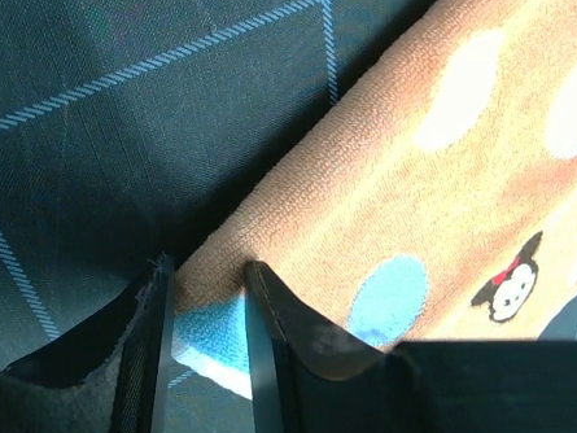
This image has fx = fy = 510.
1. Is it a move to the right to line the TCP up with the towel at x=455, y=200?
Yes
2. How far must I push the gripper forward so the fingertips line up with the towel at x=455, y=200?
Approx. 0.048 meters
